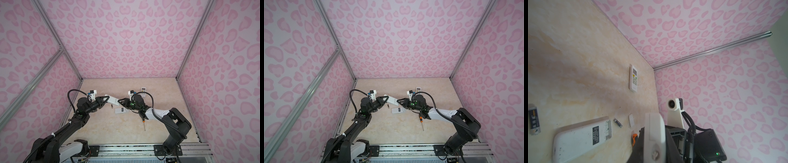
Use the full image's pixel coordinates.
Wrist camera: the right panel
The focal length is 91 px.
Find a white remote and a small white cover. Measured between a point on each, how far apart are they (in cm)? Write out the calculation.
White remote: pixel (582, 139), depth ≈ 20.2 cm
Small white cover: pixel (631, 120), depth ≈ 40.3 cm
Gap in the image plane ≈ 6.9 cm
Depth gap = 40.3 − 20.2 = 20.1 cm
Distance = √(gap in the image plane² + depth gap²) = √(6.9² + 20.1²) = 21.3 cm
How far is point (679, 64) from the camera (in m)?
0.902
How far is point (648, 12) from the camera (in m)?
0.447
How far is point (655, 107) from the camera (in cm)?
74.0
